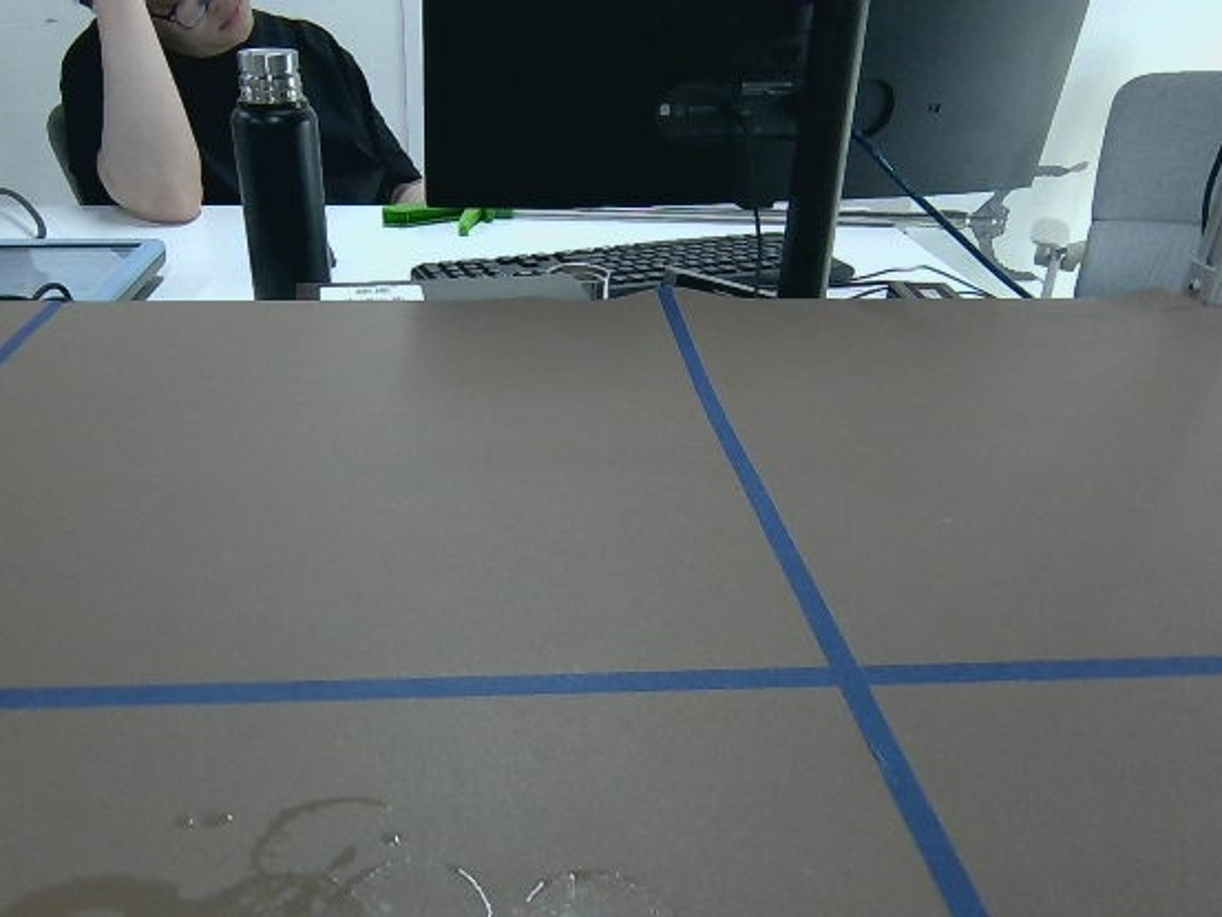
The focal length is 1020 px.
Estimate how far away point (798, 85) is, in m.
0.756
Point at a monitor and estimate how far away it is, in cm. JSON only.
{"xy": [562, 100], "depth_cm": 73.1}
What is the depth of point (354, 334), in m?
0.621
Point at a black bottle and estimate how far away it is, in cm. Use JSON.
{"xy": [272, 122], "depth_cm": 83.2}
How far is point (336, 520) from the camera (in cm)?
43.4
